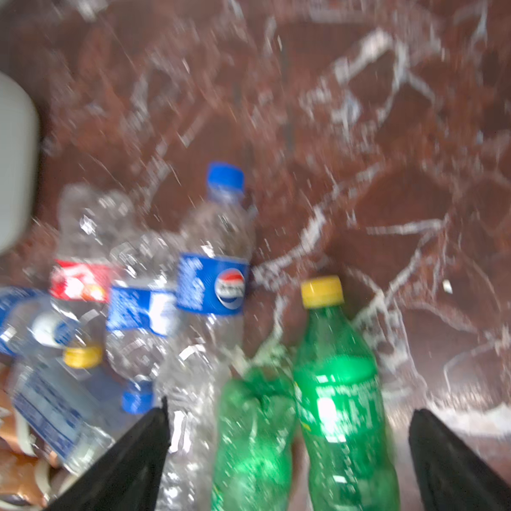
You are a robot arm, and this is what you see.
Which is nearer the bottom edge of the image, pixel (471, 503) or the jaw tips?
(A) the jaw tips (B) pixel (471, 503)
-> (B) pixel (471, 503)
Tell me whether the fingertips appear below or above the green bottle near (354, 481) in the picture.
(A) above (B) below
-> (A) above
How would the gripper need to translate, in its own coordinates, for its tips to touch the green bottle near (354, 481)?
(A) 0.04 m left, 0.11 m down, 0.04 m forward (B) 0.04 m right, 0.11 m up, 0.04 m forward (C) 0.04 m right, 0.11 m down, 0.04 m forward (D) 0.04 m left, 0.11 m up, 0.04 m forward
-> (C) 0.04 m right, 0.11 m down, 0.04 m forward
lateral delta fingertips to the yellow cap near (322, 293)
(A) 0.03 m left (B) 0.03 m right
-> (B) 0.03 m right
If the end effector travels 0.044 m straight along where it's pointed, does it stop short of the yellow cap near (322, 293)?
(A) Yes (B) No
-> (A) Yes
